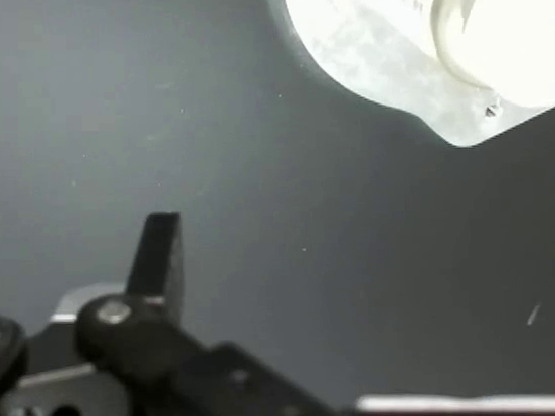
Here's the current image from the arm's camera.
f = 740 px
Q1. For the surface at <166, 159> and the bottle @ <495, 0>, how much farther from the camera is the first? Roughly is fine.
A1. My estimate is 14 centimeters.

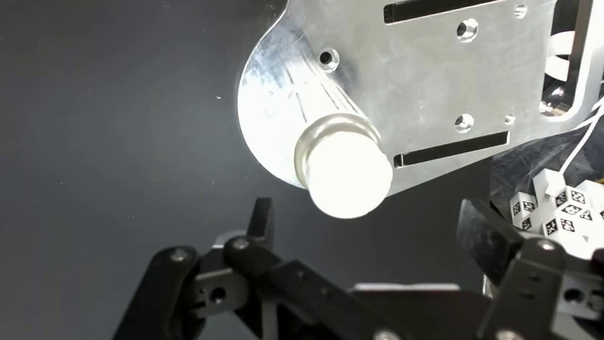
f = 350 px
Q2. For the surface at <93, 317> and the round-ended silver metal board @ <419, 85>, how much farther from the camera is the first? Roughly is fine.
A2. My estimate is 9 centimeters.

